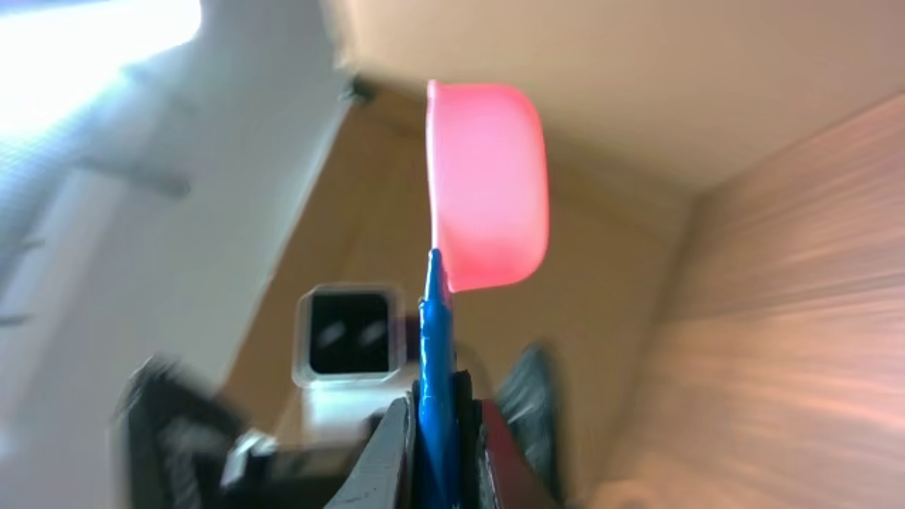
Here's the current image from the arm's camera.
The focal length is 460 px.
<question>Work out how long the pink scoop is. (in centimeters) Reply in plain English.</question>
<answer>From one end to the other, the pink scoop is roughly 6 centimetres.</answer>
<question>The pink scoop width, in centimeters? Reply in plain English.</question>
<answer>A grasp on the pink scoop requires a jaw opening of about 3 centimetres.</answer>
